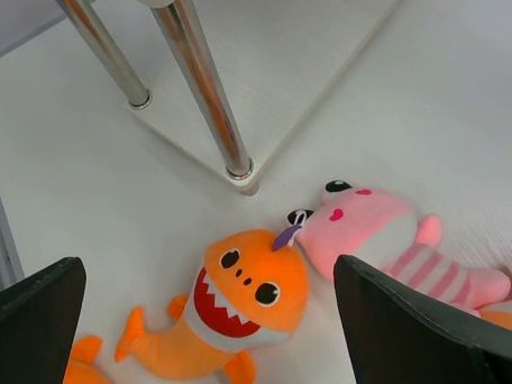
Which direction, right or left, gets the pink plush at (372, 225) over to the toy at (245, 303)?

left

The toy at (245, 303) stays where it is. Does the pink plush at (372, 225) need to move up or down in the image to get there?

down

